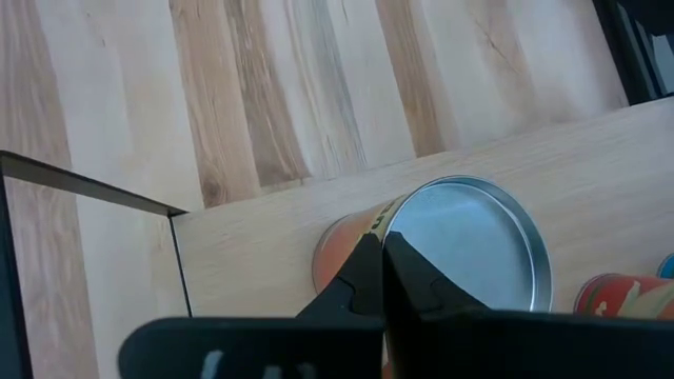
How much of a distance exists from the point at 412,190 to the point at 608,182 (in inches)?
5.99

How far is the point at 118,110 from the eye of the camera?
24.9 centimetres

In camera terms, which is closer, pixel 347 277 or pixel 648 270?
pixel 347 277

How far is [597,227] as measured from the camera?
0.24m

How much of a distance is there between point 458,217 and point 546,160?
0.518ft

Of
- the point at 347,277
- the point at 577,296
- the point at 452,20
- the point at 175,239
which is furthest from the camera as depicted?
the point at 452,20

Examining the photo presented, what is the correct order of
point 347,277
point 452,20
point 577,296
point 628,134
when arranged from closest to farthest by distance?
point 347,277, point 577,296, point 628,134, point 452,20

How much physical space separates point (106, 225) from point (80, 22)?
156 millimetres

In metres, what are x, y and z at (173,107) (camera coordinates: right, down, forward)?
(-0.124, -0.063, 0.255)

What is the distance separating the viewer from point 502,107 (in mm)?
291

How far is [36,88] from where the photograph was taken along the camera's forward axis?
243 mm

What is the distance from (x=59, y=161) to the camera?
0.24m

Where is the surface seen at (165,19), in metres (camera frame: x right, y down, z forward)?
(-0.135, -0.134, 0.264)

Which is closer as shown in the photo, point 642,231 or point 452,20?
point 642,231

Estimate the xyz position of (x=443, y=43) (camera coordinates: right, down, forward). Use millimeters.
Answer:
(91, -128, 293)

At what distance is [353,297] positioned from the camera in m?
0.07

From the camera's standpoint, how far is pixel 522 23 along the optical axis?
306 millimetres

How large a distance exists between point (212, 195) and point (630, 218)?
0.31 metres

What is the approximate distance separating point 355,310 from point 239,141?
8.66 inches

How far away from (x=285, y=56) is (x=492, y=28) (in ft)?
0.61

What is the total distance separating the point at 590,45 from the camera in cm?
31.2

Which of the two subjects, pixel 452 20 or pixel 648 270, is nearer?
pixel 648 270

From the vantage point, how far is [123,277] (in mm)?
233
